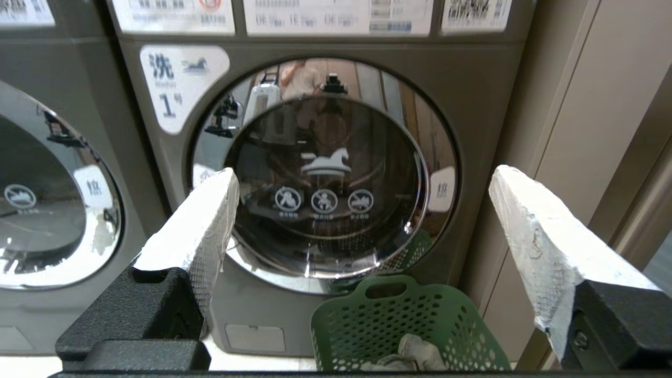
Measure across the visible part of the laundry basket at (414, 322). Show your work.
Actual span ≈ 39.4 cm
Opposite edges: (311, 323), (483, 322)
Apparent span = sqrt((483 - 311)^2 + (323 - 322)^2) = 172 px
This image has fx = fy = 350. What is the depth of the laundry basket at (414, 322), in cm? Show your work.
Depth = focal length * actual span / apparent span = 350 * 39.4 / 172 = 80.2 cm
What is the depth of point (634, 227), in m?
0.722
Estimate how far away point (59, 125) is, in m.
0.632
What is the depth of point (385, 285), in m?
0.818
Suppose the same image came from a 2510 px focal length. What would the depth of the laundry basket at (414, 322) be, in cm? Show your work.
Depth = focal length * actual span / apparent span = 2510 * 39.4 / 172 = 575.0 cm
